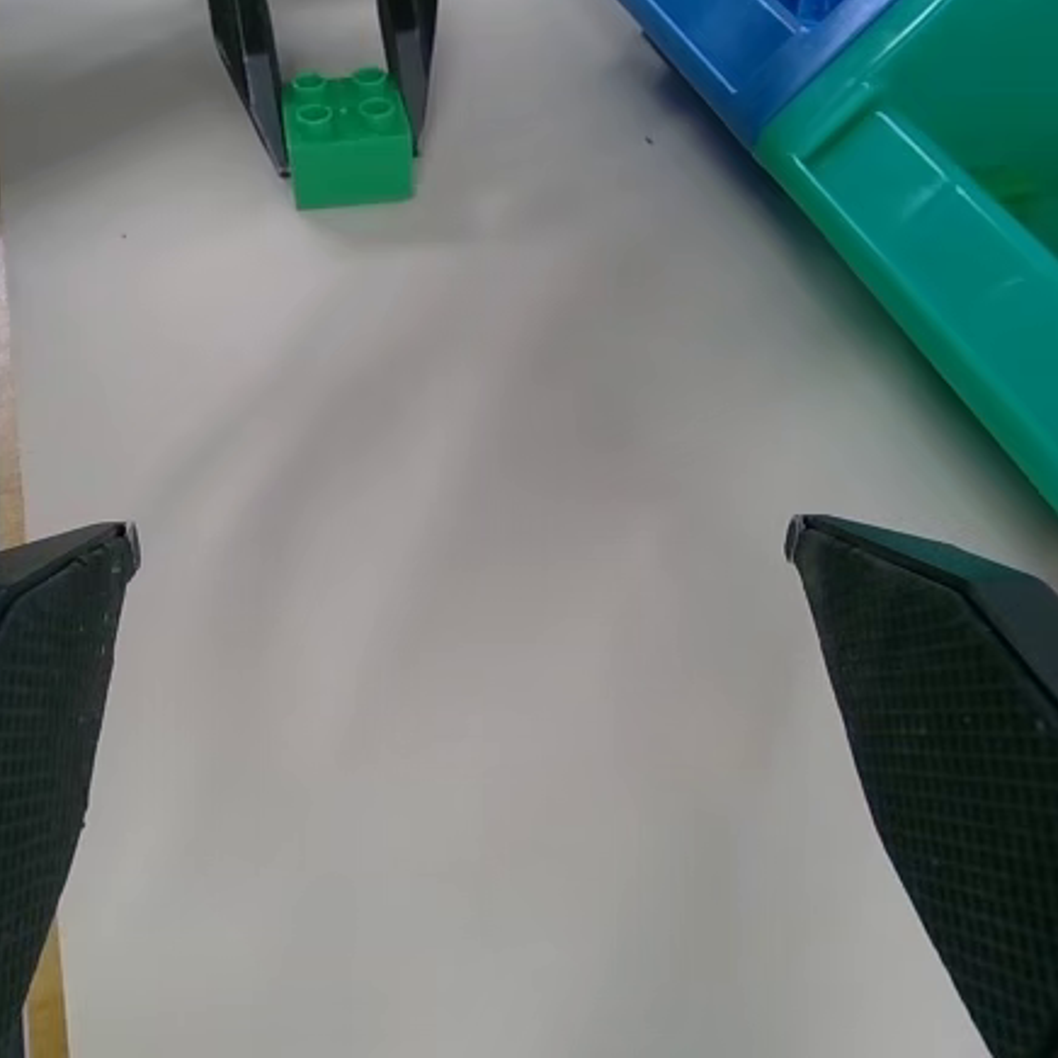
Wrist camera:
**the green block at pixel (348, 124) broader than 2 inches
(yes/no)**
no

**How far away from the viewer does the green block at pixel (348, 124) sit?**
9.6 inches

